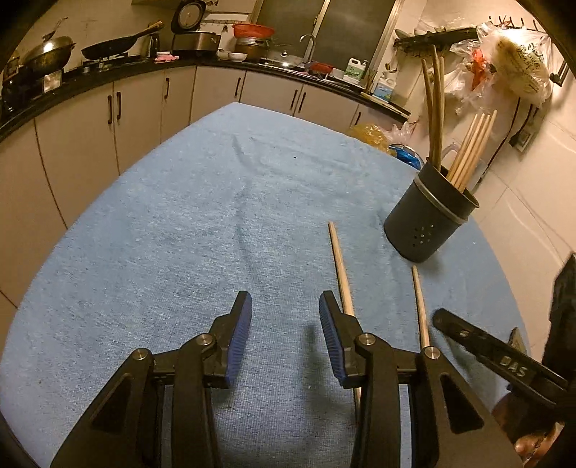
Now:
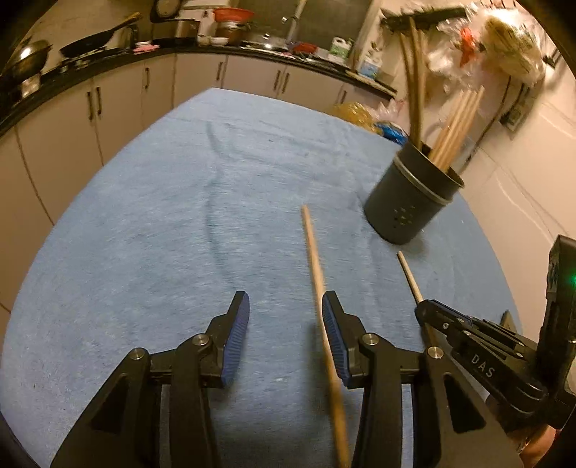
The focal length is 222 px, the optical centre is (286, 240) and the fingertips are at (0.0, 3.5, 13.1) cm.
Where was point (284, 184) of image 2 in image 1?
[310, 200]
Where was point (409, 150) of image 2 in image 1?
[429, 171]
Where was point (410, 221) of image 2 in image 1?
[429, 239]
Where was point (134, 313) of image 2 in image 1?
[161, 316]
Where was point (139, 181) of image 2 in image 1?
[167, 186]
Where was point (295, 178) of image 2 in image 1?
[320, 195]
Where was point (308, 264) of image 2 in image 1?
[336, 277]
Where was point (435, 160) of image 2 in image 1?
[453, 181]
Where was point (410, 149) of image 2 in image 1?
[430, 170]
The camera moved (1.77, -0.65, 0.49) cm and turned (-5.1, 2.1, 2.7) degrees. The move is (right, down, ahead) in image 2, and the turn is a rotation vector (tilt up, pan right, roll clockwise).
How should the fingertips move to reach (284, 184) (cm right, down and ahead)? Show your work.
Match in image 1: (310, 200)
Lens distortion: small
Without the rotation = (310, 200) rotated by (5.1, -2.1, -2.7) degrees = (300, 178)
Parallax in x = 300 - 284 = 16 px
Pixels from centre = 300 - 286 = 14 px
Depth = (focal length * move right - pixels from centre * move ahead) / parallax = (222 * 1.77 - 14 * 0.49) / 16 = (392.94 - 6.86) / 16 = 386.08 / 16 = 24.1 cm
Right of the camera ~ -0.2 cm
Down from the camera ~ -6.3 cm
Offset = (right, down, depth) - fingertips = (-0.2, -6.3, 24.1) - (0.0, 3.5, 13.1) = (-0.2, -9.8, 11.0) cm
Between the fingers? no
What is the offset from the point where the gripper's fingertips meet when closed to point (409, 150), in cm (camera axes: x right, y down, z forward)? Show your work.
Match in image 1: (429, 171)
Lens distortion: too large to triangulate
Depth by eye ~ 17.6 cm
Right of the camera ~ 11.8 cm
Down from the camera ~ -8.6 cm
Offset = (right, down, depth) - fingertips = (11.8, -8.6, 17.6) - (0.0, 3.5, 13.1) = (11.8, -12.1, 4.5) cm
Between the fingers? no
